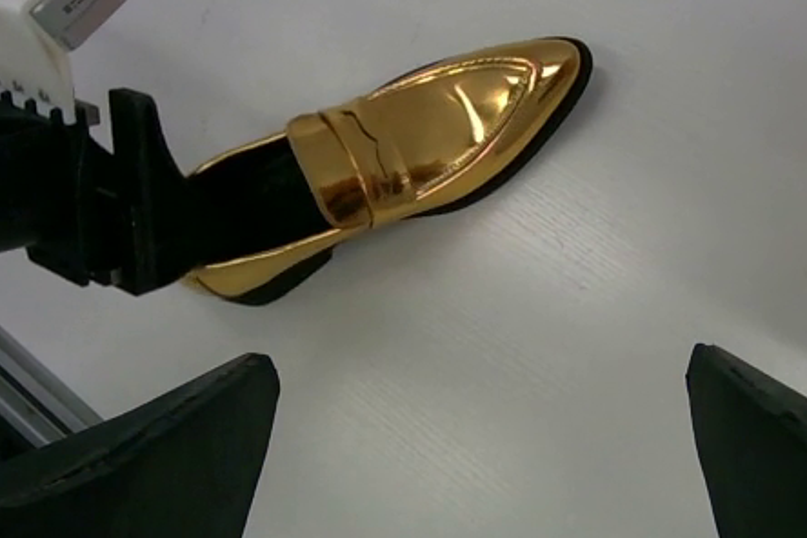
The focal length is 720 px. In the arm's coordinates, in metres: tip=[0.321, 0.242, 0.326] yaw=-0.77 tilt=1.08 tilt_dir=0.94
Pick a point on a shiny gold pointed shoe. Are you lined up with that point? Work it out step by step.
Shiny gold pointed shoe: at (418, 148)
Spot straight below the gripper: (622, 391)
Gap right in the picture: about -0.106 m
Gap up in the picture: about 0.141 m
Picture right, in the arm's axes = (cos(yaw), sin(yaw)) = (cos(-0.77), sin(-0.77)) = (0.718, -0.696)
Picture up, in the arm's axes = (-sin(yaw), cos(yaw)) = (0.696, 0.718)
Move = gap right * picture right + gap up * picture up = -0.106 * (0.718, -0.696) + 0.141 * (0.696, 0.718) = (0.022, 0.175) m
New position = tip + move = (0.321, 0.242) + (0.022, 0.175) = (0.343, 0.417) m
Length of the move = sqrt(0.022^2 + 0.175^2) = 0.176 m
Lined up (within 0.02 m)? 0.176 >= 0.02, so no
